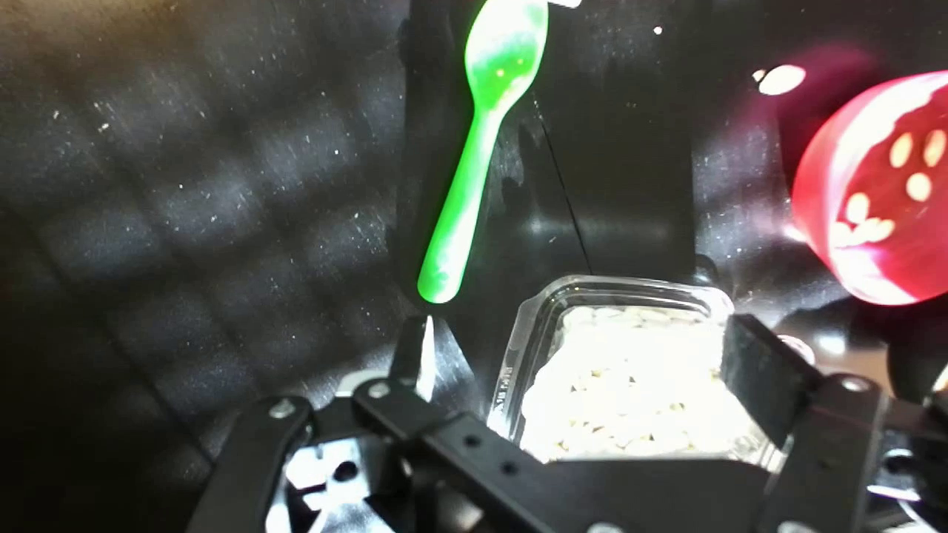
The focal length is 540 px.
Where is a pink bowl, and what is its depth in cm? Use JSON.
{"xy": [823, 185], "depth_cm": 26.9}
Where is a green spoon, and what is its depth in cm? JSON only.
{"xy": [467, 185], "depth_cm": 26.1}
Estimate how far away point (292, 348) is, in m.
0.297
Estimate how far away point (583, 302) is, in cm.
30.8
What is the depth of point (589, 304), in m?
0.309
